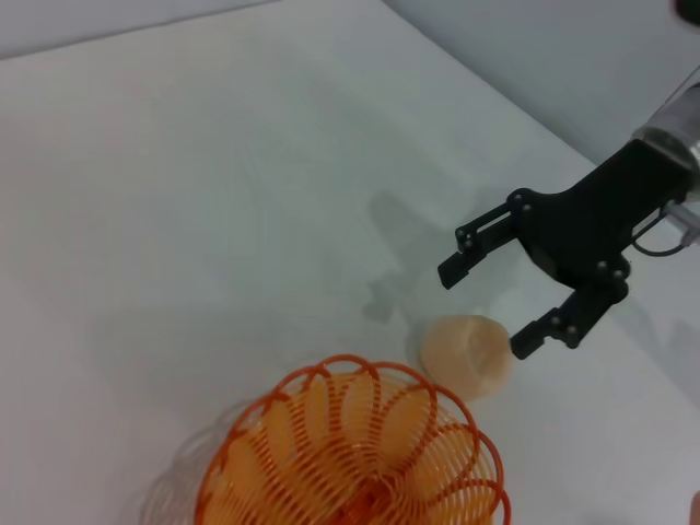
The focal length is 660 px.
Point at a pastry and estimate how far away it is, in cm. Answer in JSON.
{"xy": [467, 350], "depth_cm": 44.0}
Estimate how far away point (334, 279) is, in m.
0.474
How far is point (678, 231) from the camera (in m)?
0.841
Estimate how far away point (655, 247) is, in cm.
77.5
